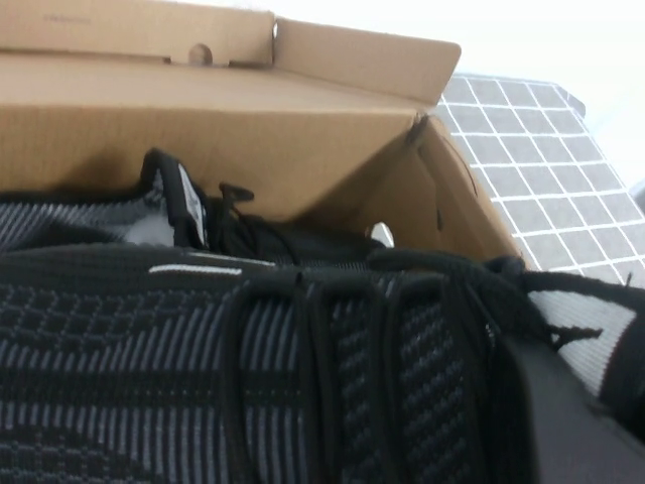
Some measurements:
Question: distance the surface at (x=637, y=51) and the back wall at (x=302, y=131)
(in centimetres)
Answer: 56.9

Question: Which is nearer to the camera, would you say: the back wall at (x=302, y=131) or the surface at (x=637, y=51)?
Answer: back wall at (x=302, y=131)

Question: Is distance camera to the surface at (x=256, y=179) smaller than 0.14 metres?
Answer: no

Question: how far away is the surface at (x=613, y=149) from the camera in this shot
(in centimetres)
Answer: 72.8

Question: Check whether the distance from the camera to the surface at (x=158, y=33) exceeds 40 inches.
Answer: no

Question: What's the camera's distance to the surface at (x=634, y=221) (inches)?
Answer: 25.0

